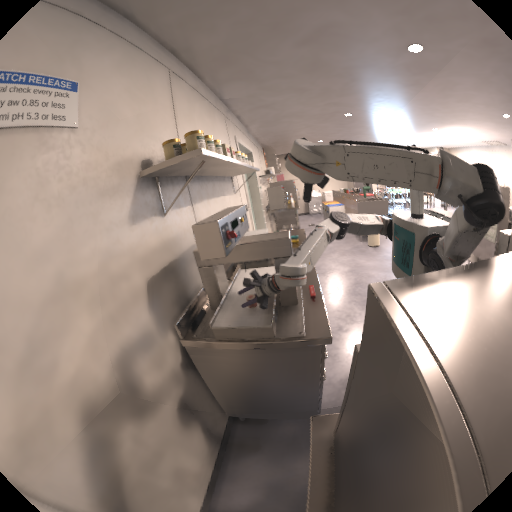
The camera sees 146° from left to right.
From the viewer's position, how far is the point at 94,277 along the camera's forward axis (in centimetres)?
43.3

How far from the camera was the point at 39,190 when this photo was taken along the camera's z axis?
0.846ft

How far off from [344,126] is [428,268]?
4133mm

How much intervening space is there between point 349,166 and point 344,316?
1.995 m

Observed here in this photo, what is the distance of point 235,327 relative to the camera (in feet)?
2.313

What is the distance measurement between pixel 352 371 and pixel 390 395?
170mm

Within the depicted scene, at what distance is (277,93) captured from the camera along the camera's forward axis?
175.4 centimetres

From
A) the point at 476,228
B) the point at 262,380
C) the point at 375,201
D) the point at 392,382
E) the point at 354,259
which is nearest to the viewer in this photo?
the point at 392,382

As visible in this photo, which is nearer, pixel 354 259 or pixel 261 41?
pixel 261 41

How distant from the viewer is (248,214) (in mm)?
2414

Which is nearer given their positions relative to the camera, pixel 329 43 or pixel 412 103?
pixel 329 43

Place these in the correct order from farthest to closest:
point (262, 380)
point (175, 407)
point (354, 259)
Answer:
point (354, 259), point (262, 380), point (175, 407)

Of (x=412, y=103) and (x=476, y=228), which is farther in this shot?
(x=412, y=103)

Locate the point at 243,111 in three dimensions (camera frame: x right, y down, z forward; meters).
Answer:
(-0.166, -1.914, 2.193)

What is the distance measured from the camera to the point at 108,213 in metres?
0.500

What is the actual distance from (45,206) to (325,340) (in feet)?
3.079

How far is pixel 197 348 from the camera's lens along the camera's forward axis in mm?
783

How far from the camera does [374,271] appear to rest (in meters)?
2.661

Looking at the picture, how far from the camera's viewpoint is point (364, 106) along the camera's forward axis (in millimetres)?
2138

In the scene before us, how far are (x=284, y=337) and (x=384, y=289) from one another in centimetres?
57.1

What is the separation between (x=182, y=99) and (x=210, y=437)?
6.659ft

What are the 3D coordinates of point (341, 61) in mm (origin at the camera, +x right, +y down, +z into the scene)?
(739, -1681, 1044)

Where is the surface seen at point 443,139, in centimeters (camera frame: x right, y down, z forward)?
(570.8, -354.6, 346.3)
